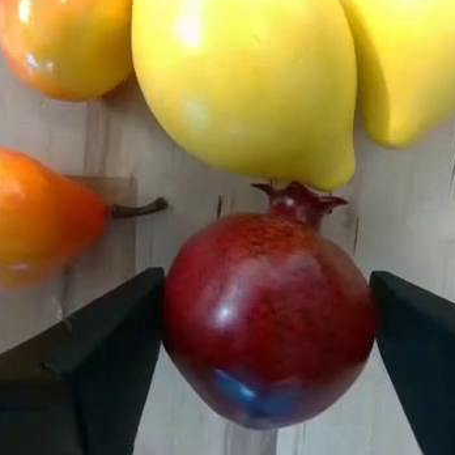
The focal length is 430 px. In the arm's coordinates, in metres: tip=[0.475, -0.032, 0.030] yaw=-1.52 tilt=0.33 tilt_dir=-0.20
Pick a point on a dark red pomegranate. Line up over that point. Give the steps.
Dark red pomegranate: at (271, 317)
Where the gripper would land: (270, 297)
Error right in the picture ≈ -0.005 m
Error up in the picture ≈ 0.002 m
Picture right, in the arm's axes = (cos(yaw), sin(yaw)) = (cos(-1.52), sin(-1.52)) = (0.051, -0.999)
Picture up, in the arm's axes = (-sin(yaw), cos(yaw)) = (0.999, 0.051)
Move = error right * picture right + error up * picture up = -0.005 * (0.051, -0.999) + 0.002 * (0.999, 0.051) = (0.002, 0.005) m
Target = tip + move = (0.475, -0.032) + (0.002, 0.005) = (0.477, -0.027) m
Distance to move = sqrt(0.002^2 + 0.005^2) = 0.005 m
Lined up to begin with (within 0.02 m)? 0.005 < 0.02, so yes
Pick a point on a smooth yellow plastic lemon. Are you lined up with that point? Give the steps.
Smooth yellow plastic lemon: at (245, 58)
Where the gripper would land: (270, 297)
Error right in the picture ≈ -0.010 m
Error up in the picture ≈ 0.049 m
Picture right, in the arm's axes = (cos(yaw), sin(yaw)) = (cos(-1.52), sin(-1.52)) = (0.051, -0.999)
Picture up, in the arm's axes = (-sin(yaw), cos(yaw)) = (0.999, 0.051)
Move = error right * picture right + error up * picture up = -0.010 * (0.051, -0.999) + 0.049 * (0.999, 0.051) = (0.048, 0.012) m
Target = tip + move = (0.475, -0.032) + (0.048, 0.012) = (0.523, -0.020) m
Distance to move = sqrt(0.048^2 + 0.012^2) = 0.049 m
Lined up (within 0.02 m)? 0.049 >= 0.02, so no
